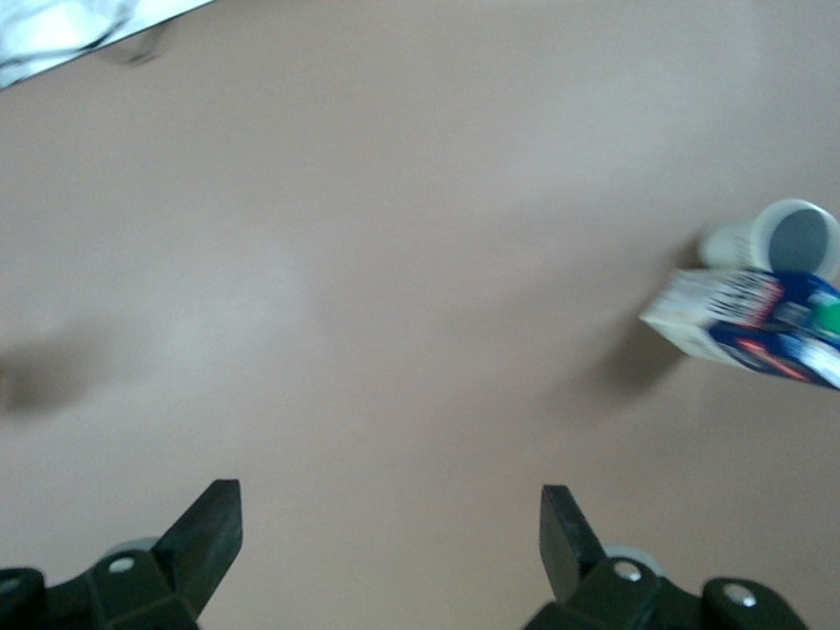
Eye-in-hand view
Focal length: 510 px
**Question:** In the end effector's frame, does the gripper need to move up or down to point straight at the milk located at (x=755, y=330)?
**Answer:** up

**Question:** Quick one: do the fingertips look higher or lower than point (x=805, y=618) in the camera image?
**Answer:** higher

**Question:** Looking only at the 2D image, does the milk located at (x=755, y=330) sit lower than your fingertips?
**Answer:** no

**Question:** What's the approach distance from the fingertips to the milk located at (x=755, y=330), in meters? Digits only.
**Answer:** 0.276

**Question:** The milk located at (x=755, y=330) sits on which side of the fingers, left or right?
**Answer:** right

